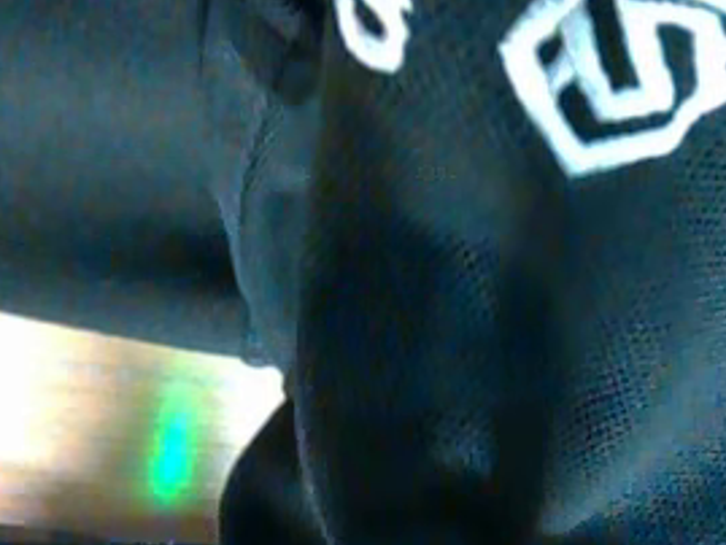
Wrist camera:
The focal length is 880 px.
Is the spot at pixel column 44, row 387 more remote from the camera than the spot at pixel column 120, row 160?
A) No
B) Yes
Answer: B
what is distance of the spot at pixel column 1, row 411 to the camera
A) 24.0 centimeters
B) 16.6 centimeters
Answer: A
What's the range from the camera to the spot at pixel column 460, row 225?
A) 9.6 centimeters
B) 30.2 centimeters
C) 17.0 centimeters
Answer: A
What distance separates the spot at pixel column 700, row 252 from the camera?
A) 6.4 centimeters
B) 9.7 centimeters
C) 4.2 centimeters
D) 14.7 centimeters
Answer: B
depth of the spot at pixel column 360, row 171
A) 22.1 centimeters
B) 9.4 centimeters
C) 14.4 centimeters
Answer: B
